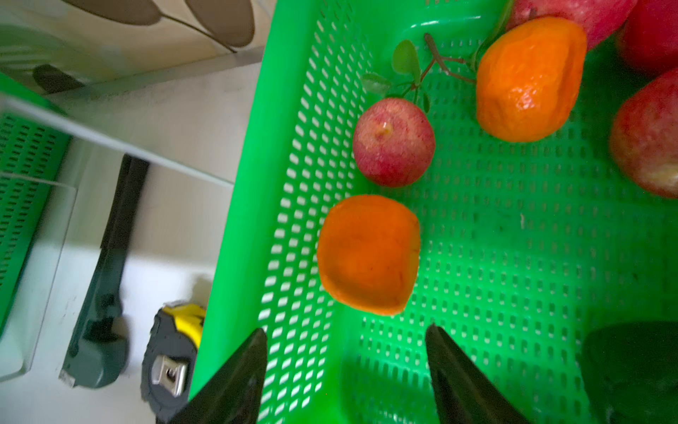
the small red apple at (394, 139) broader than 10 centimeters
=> No
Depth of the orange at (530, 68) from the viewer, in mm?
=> 120 millimeters
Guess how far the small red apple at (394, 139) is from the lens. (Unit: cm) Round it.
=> 14 centimeters
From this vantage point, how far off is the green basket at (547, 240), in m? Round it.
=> 0.15 meters
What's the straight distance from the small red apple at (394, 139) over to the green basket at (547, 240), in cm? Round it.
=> 11 centimeters
